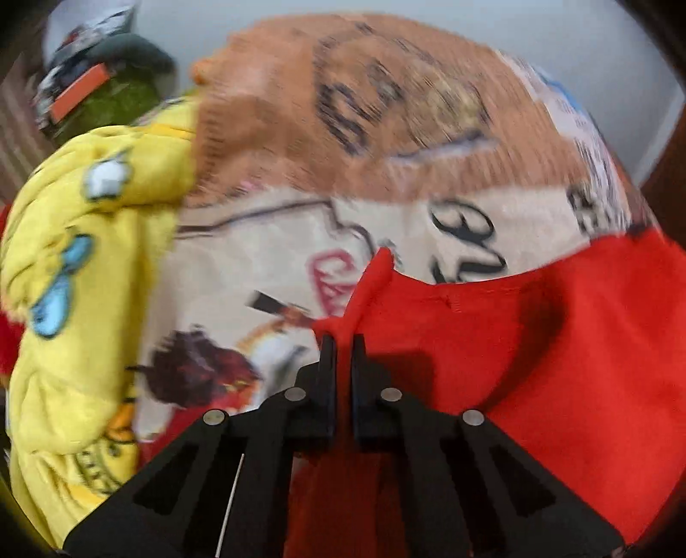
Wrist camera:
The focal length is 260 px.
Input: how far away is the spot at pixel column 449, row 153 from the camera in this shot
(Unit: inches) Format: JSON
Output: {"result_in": 9.1}
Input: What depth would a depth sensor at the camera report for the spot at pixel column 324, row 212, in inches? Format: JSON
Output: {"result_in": 9.0}
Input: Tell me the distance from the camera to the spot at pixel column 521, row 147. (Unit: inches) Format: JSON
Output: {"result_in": 7.9}
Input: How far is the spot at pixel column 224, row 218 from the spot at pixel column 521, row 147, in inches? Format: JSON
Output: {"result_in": 11.7}
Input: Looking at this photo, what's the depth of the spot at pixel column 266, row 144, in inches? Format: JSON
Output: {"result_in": 8.0}
